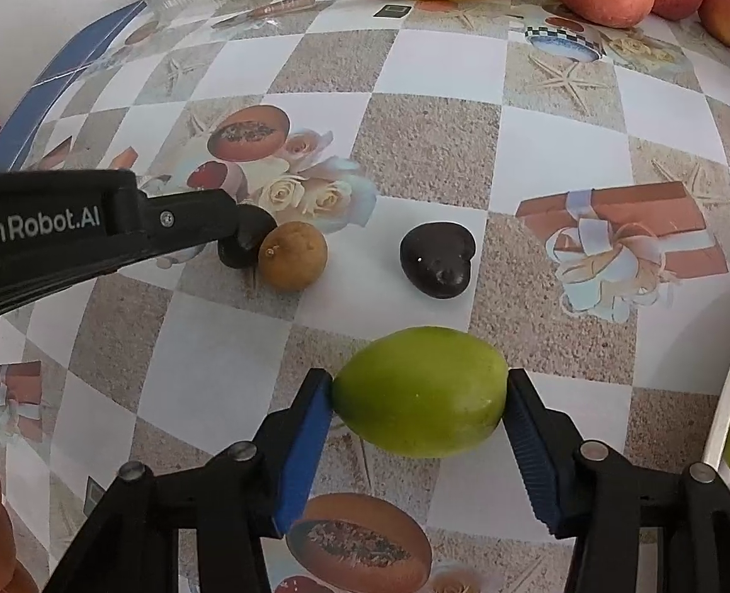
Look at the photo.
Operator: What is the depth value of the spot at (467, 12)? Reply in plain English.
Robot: Measured from the camera, the spot at (467, 12) is 19.7cm away.
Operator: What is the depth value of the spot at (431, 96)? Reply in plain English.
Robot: Measured from the camera, the spot at (431, 96) is 17.3cm away.
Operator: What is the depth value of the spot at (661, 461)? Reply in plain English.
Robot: Measured from the camera, the spot at (661, 461) is 10.2cm away.
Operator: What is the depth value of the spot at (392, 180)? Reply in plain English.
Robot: Measured from the camera, the spot at (392, 180) is 16.3cm away.
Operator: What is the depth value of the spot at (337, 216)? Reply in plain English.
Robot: Measured from the camera, the spot at (337, 216) is 16.2cm away.
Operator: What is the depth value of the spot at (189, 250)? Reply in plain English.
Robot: Measured from the camera, the spot at (189, 250) is 17.5cm away.
